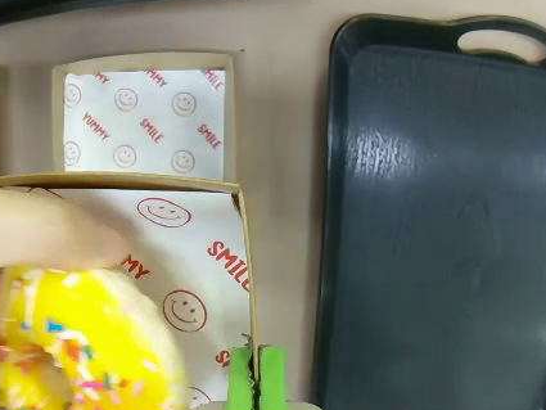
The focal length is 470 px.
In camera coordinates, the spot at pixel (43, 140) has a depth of 13.5 inches.
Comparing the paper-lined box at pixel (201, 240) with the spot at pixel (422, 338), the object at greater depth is the spot at pixel (422, 338).
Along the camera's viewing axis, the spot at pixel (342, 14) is 13.0 inches out.
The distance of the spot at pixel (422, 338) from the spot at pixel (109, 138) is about 12.3 inches.
